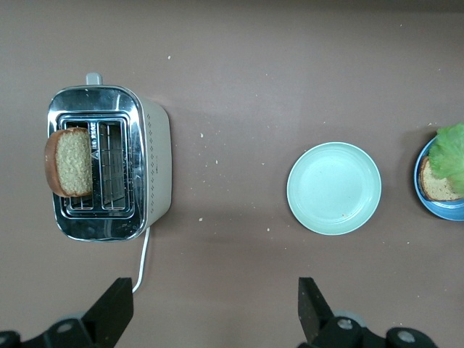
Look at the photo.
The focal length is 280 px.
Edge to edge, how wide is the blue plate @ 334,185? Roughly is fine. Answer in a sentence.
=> To fit around the blue plate @ 334,185, the fingers should spread 8in.
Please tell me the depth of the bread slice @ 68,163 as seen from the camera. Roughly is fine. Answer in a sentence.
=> Relative to the camera, the bread slice @ 68,163 sits at a depth of 16in.
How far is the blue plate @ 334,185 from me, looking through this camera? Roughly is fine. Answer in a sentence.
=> As far as I can tell, the blue plate @ 334,185 is 24in from the camera.
